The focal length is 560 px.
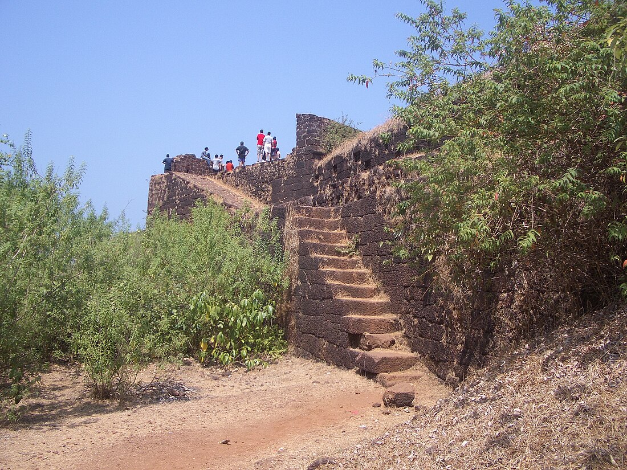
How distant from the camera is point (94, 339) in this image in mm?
6547

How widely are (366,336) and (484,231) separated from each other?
344cm

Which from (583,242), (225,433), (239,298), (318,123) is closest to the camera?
(583,242)

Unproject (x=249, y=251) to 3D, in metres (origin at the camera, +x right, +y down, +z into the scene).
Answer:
(-1.11, 0.29, 9.69)

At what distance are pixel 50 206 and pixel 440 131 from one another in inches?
182

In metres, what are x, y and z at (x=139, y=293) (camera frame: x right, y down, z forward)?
(-2.25, 0.75, 7.20)

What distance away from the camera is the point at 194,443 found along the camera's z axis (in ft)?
18.0

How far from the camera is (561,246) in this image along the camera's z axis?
4887 millimetres

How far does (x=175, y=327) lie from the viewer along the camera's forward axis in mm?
9094

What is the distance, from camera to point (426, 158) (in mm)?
6172

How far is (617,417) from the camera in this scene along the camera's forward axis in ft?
11.0

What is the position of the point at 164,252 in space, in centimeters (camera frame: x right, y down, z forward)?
(-282, 33, 1050)

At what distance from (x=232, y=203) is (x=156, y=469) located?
1160cm

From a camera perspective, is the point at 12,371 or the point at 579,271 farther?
the point at 12,371

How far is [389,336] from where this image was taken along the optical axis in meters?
7.74

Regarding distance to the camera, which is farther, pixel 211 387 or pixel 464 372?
pixel 211 387

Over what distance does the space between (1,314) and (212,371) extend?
348cm

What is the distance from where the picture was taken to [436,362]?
22.8ft

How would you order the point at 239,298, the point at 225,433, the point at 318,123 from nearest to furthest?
1. the point at 225,433
2. the point at 239,298
3. the point at 318,123

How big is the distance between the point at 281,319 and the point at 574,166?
20.2 feet

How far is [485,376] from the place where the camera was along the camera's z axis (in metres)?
5.12

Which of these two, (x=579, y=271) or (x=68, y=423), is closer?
(x=579, y=271)

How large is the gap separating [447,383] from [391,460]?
2.71 meters
